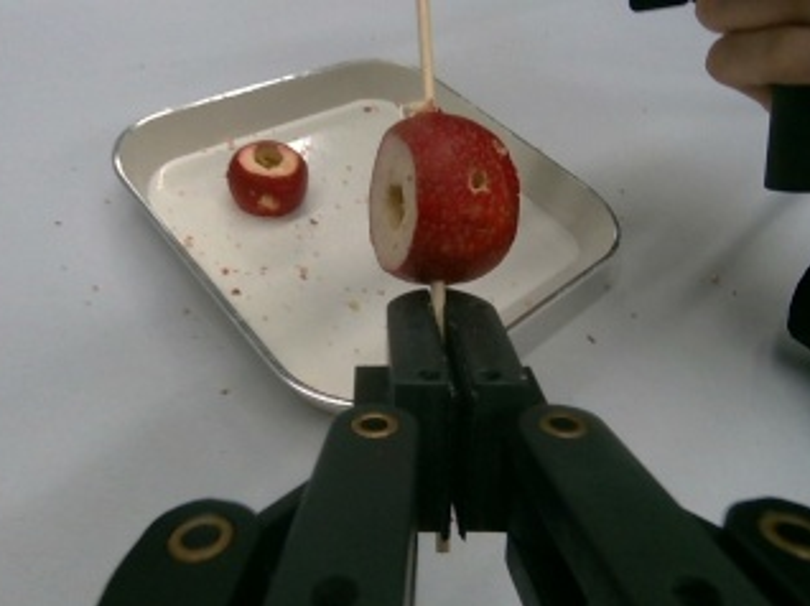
Q: Which half of the photo, right or left, would you crop off to keep the red cored fruit seen at (268, 169)?
A: right
Q: Would the red cored fruit seen at (268, 169) have to move rightward in the picture to reach its centre?
A: yes
